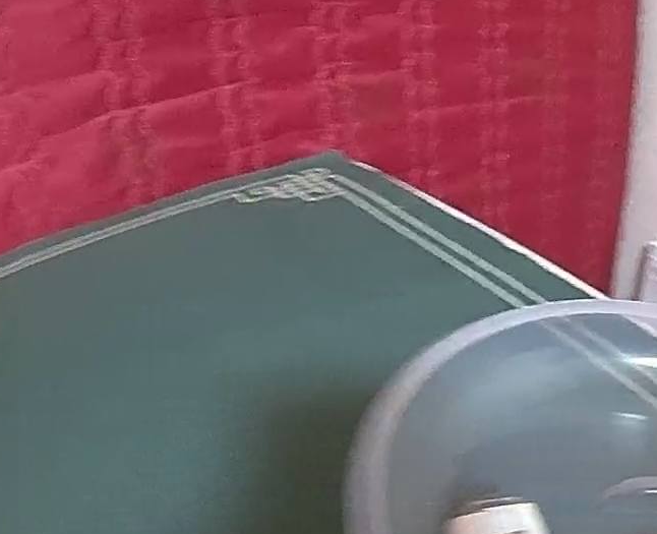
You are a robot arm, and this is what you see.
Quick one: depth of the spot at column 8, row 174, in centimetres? 49.3 centimetres
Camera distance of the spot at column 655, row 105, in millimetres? 812 millimetres
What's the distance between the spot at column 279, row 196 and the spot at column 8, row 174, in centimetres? 23.8 centimetres
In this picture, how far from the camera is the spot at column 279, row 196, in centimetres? 50.5 centimetres
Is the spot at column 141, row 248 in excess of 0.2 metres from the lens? Yes
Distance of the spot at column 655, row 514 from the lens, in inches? 7.8 inches
